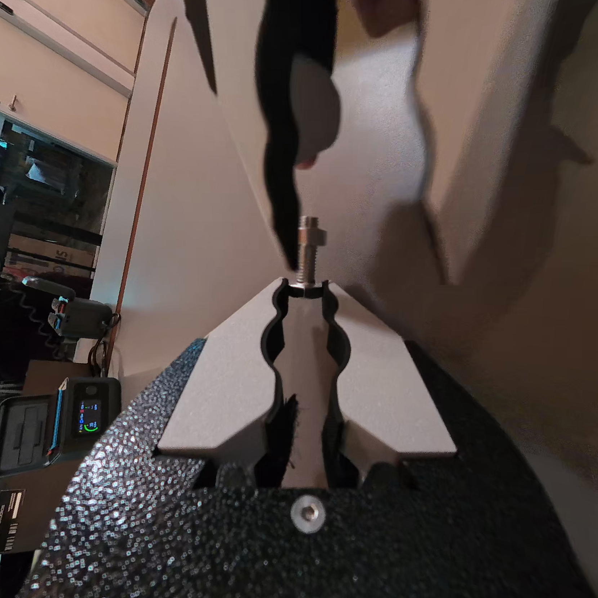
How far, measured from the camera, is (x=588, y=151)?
95 millimetres

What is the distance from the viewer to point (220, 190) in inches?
10.35

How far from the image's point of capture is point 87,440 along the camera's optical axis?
0.281 m

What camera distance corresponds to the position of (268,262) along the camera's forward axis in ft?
0.645

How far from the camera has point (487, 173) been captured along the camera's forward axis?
0.069 metres

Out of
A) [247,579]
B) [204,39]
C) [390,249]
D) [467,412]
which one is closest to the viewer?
[247,579]

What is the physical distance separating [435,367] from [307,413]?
8.5 centimetres

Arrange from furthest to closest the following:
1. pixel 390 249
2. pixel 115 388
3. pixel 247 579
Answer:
1. pixel 115 388
2. pixel 390 249
3. pixel 247 579

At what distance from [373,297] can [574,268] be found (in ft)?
0.232

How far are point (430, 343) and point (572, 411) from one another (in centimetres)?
4.5

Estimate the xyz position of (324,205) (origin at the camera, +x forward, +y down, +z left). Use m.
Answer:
(0.172, -0.055, -0.015)

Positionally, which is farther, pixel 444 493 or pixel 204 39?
pixel 204 39

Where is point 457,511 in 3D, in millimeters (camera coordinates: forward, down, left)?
(51, 39, -29)

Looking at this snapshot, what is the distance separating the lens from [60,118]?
3.237 meters

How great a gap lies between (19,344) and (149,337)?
4.643 ft

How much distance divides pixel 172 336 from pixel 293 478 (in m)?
0.178

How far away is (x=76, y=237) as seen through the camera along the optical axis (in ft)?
5.529

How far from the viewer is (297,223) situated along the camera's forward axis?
0.390 ft

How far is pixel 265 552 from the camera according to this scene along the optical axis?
0.044m

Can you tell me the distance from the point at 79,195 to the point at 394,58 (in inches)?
171.30

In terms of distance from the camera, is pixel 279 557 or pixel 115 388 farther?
pixel 115 388

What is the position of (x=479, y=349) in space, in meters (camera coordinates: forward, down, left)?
(0.103, 0.019, -0.066)

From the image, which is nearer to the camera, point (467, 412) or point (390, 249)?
point (467, 412)
